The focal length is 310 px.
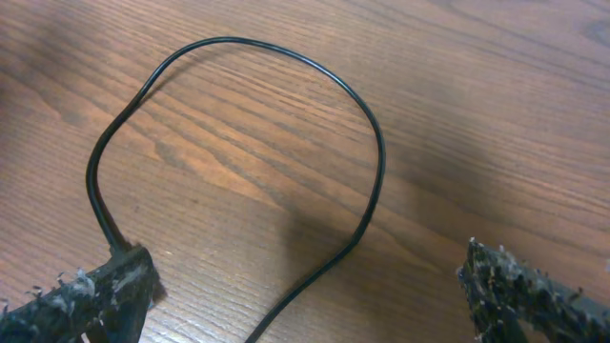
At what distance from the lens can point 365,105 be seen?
0.23 m

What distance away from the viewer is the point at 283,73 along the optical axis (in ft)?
0.81

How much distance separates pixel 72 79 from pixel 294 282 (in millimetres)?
232

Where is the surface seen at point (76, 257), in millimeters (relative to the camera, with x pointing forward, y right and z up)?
(187, -138, -54)

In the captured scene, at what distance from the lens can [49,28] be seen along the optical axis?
0.26 metres

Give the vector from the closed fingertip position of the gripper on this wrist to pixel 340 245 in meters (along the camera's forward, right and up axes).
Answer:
(0.099, 0.024, -0.012)

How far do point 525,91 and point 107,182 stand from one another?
0.32m

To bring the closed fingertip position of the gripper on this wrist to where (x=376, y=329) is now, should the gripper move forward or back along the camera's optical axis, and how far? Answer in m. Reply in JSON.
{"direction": "forward", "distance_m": 0.080}

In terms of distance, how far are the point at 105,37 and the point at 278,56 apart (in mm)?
150

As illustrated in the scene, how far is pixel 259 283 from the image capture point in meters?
0.18

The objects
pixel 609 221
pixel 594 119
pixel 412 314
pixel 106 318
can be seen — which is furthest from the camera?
pixel 594 119

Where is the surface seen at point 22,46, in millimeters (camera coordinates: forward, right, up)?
(255, -233, 103)

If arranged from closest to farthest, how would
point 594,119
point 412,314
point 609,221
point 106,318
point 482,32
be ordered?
point 106,318, point 412,314, point 609,221, point 594,119, point 482,32

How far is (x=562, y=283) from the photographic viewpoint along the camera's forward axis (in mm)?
187

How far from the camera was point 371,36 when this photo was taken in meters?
0.27

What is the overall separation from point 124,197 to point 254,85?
0.404 feet

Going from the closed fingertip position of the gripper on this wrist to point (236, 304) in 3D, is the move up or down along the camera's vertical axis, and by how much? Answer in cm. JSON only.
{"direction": "down", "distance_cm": 4.3}

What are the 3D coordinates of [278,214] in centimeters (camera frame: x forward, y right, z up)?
(20.0, -1.5, -2.9)

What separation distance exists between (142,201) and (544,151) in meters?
0.28

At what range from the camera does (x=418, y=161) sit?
21.8 cm

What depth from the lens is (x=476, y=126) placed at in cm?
23.1

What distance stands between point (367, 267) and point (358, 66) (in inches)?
6.22

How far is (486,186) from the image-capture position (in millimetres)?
212

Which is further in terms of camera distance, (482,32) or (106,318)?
(482,32)

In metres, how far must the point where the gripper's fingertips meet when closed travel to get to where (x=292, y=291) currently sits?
0.09

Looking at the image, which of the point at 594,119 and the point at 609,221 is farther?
the point at 594,119

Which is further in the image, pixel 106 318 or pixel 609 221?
pixel 609 221
